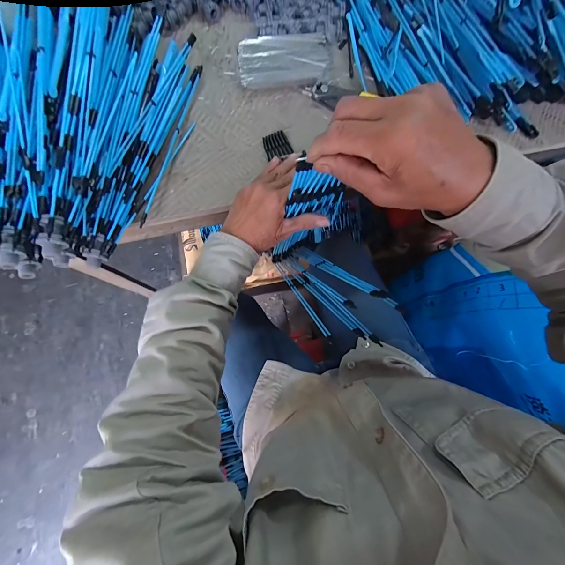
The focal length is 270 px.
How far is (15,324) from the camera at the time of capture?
1.039m

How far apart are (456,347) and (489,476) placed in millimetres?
557

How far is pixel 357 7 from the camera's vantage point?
0.402m

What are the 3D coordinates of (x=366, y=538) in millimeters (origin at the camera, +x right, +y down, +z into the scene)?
(50, 152, 163)

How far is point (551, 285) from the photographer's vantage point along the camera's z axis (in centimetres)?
22.9

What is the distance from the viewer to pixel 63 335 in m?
1.041

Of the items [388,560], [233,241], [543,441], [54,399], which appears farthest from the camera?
[54,399]

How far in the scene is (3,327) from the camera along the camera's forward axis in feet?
3.389

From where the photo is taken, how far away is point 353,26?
398 mm

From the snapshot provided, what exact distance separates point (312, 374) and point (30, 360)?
113.2 centimetres

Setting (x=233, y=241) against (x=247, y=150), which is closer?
(x=233, y=241)

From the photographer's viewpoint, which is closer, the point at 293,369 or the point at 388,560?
the point at 388,560

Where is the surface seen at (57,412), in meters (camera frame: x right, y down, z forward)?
(-0.817, 0.474, 0.994)

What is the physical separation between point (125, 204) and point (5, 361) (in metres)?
1.140

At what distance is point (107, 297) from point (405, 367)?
1.122 meters

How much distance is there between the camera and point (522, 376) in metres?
0.482

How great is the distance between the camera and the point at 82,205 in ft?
0.919

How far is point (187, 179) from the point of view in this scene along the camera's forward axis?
355 mm

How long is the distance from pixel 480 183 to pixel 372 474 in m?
0.219

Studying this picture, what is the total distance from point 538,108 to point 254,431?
625 millimetres

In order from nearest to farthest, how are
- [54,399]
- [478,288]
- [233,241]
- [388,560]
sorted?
1. [388,560]
2. [233,241]
3. [478,288]
4. [54,399]

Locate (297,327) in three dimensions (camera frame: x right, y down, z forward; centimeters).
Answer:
(5.7, 16.9, 103.1)
